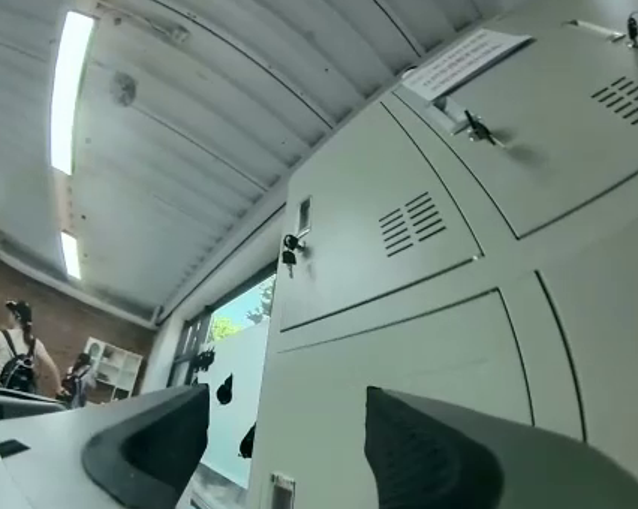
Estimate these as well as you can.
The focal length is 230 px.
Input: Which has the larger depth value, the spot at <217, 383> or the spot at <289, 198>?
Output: The spot at <217, 383>
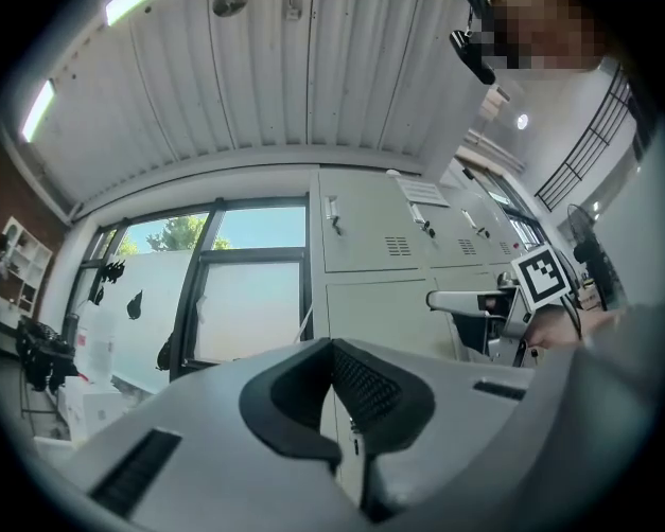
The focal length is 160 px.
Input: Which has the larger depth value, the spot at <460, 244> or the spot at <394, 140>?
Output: The spot at <394, 140>
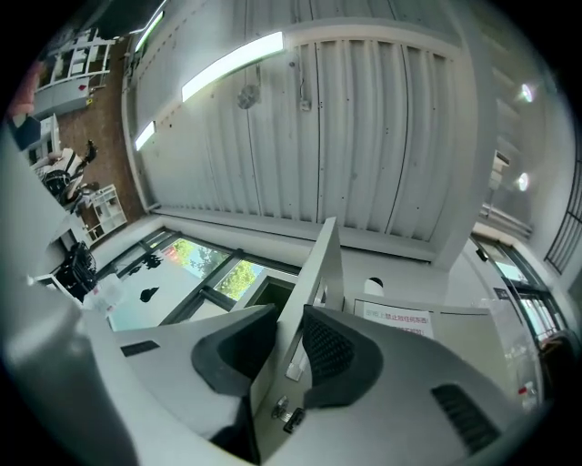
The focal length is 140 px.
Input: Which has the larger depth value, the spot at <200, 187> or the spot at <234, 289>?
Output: The spot at <200, 187>
